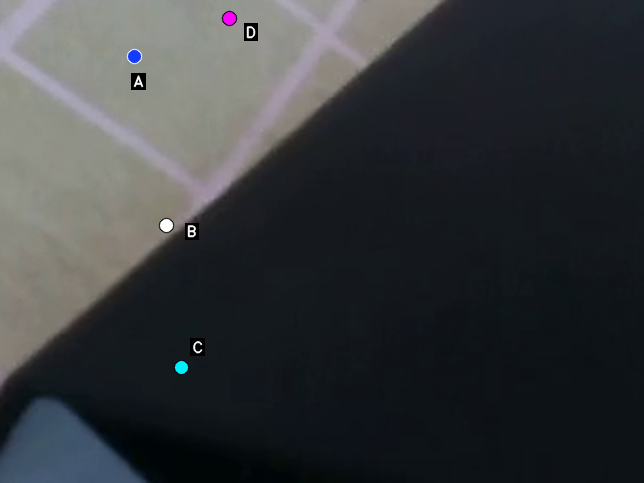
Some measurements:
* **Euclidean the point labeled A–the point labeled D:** 2.2 cm
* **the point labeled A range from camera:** 20.3 cm
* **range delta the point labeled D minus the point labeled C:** 9.8 cm
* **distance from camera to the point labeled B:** 18.8 cm
